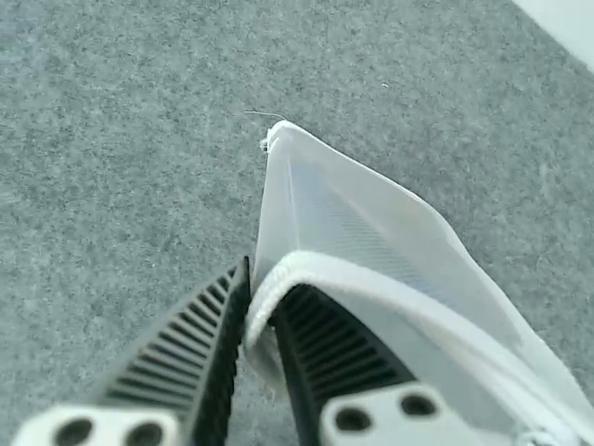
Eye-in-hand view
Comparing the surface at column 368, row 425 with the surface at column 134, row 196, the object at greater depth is the surface at column 134, row 196.
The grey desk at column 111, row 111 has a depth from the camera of 27.0 centimetres.
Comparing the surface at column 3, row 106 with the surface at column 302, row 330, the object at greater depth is the surface at column 3, row 106.
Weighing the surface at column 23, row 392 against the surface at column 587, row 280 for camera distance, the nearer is the surface at column 23, row 392.
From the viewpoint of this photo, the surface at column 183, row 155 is 26.9 centimetres away.
